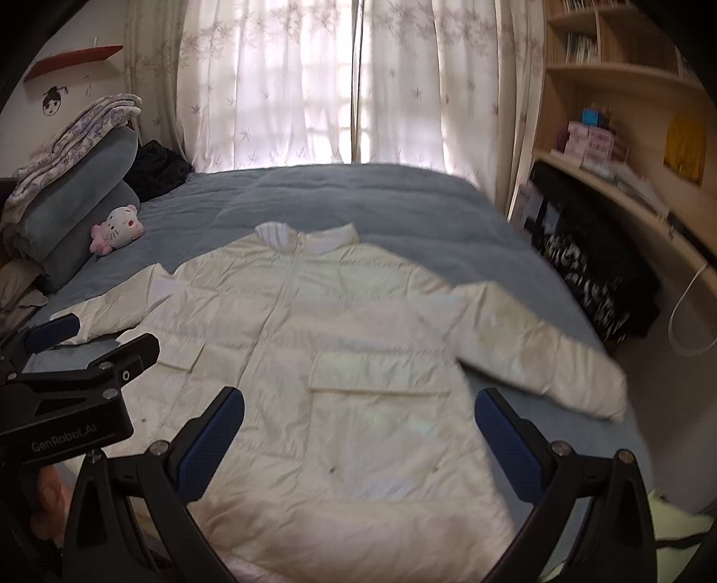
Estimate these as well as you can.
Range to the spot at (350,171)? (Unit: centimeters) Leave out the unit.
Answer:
111
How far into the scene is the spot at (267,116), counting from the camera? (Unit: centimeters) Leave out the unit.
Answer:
111
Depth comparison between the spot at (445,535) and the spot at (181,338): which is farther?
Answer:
spot at (181,338)
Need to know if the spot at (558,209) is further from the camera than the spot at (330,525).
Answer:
yes
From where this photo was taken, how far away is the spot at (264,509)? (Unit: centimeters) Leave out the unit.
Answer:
20
